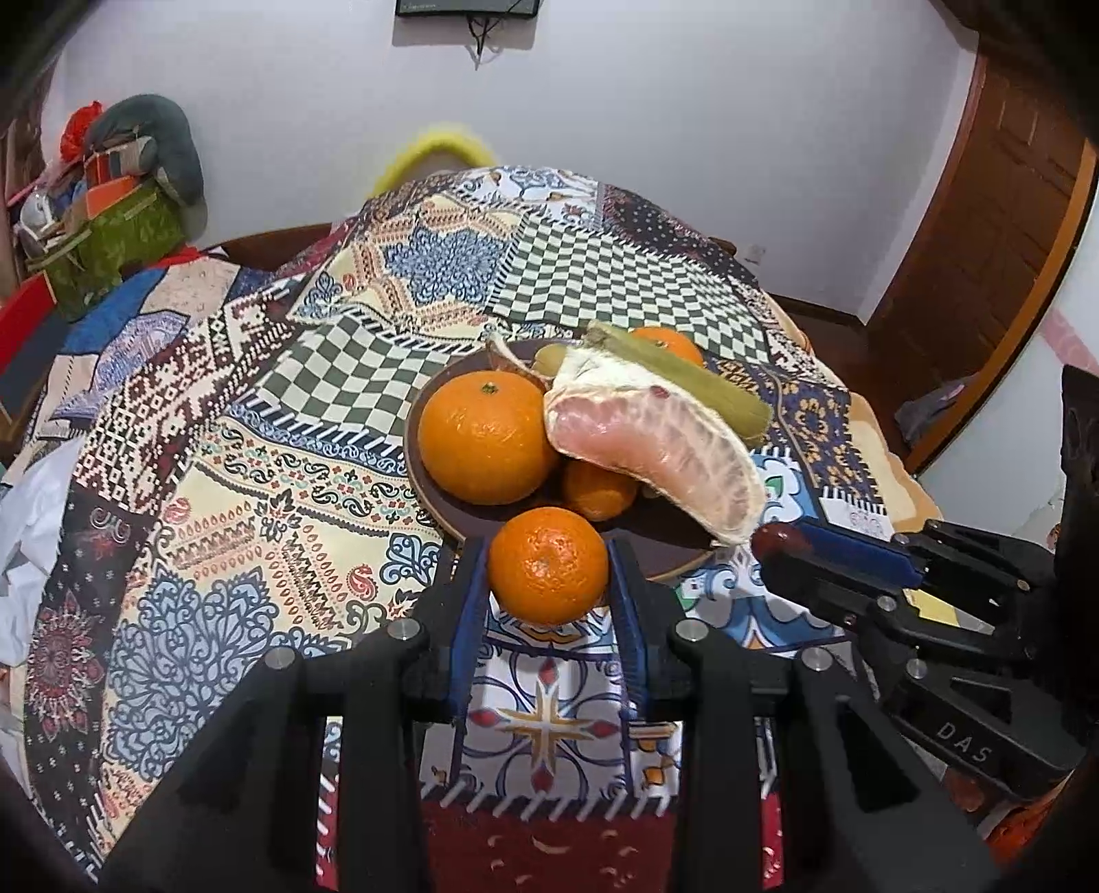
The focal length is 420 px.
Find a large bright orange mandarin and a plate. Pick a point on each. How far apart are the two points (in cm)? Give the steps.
Large bright orange mandarin: at (547, 559), depth ≈ 10.3 cm
Plate: at (670, 544), depth ≈ 18.9 cm
Gap in the image plane ≈ 6.0 cm
Depth gap = 18.9 − 10.3 = 8.6 cm
Straight-line distance = √(gap in the image plane² + depth gap²) = √(6.0² + 8.6²) = 10.5 cm
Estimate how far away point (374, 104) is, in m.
0.870
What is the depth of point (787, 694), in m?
0.059
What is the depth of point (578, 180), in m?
0.522
